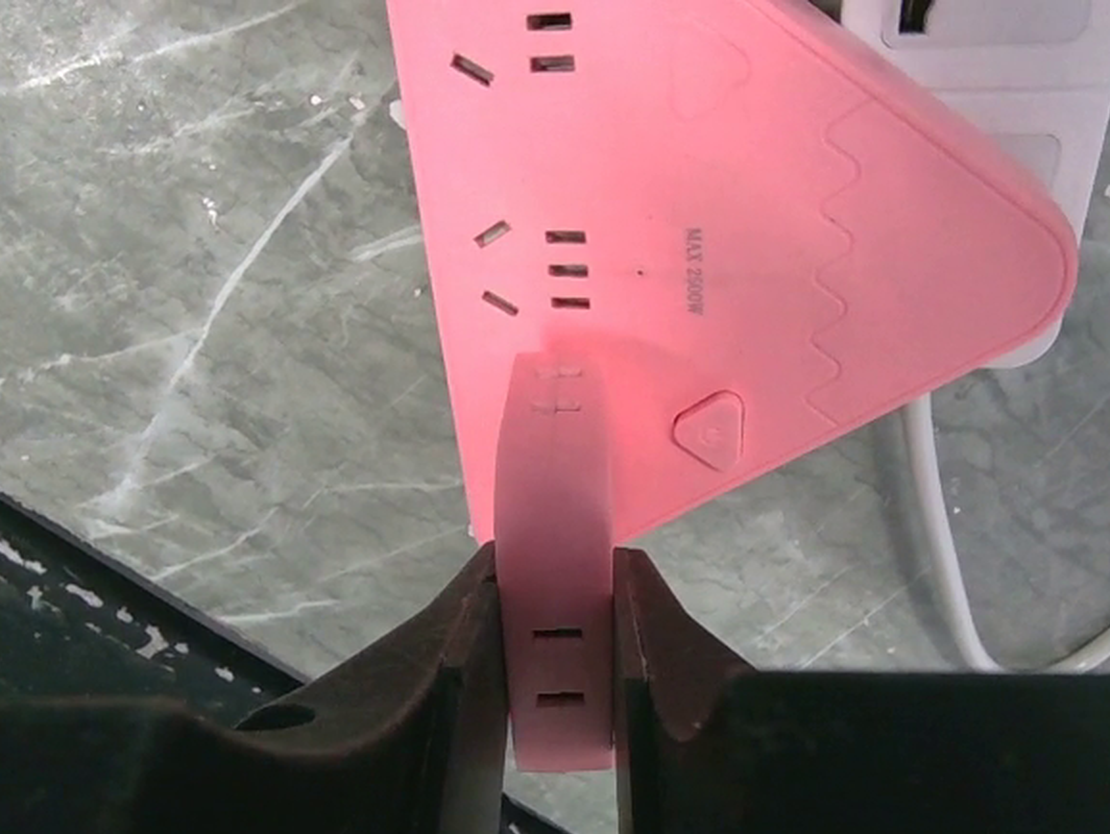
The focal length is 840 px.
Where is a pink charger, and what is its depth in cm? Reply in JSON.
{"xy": [740, 245], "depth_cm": 14.0}
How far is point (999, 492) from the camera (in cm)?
25.2
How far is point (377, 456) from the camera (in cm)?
21.1
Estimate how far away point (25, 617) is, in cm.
21.8
